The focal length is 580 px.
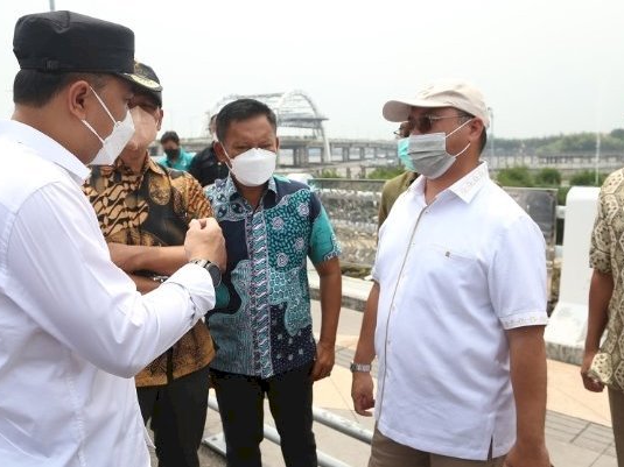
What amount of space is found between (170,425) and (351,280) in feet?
15.5

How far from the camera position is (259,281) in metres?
2.21

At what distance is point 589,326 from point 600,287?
0.58 ft

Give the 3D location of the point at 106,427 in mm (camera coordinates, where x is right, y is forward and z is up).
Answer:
(-457, 1312, -434)

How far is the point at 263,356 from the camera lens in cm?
220

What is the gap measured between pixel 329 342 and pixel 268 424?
1174 millimetres

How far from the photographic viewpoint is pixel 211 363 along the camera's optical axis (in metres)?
2.32

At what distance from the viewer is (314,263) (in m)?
2.41

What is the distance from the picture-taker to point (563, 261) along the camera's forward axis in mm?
4576

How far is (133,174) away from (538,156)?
37.8m

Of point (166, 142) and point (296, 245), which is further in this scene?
point (166, 142)

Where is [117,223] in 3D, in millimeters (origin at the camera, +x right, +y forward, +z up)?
(-660, 1996, 36)

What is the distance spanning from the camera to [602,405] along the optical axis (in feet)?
11.8

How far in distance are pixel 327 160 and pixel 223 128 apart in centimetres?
6936

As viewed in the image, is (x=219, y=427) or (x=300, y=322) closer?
(x=300, y=322)

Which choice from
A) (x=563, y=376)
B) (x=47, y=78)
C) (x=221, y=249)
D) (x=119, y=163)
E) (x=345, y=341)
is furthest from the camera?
(x=345, y=341)

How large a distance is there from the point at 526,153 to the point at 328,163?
95.5ft

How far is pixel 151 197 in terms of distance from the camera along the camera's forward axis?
2043mm

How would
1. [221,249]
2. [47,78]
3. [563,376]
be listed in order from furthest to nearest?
[563,376] → [221,249] → [47,78]

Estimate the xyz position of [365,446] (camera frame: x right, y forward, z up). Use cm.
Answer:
(29, 313, -115)

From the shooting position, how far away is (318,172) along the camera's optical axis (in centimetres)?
2927

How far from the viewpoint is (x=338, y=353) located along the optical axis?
188 inches
